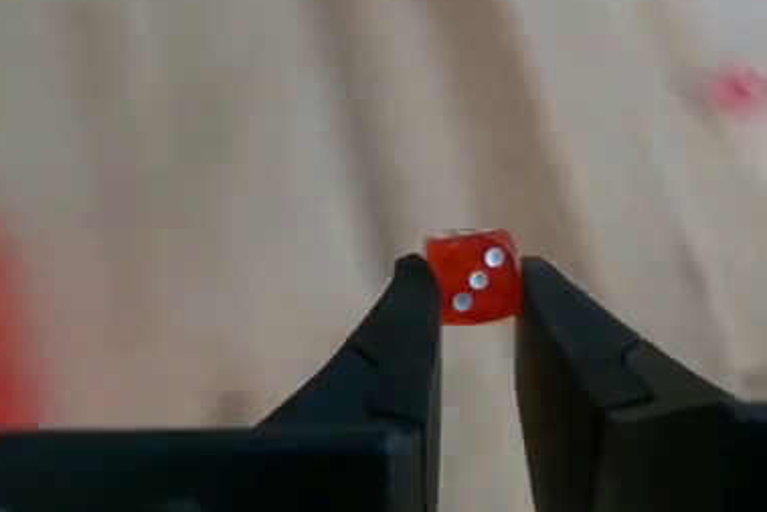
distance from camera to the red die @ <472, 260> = 10 cm
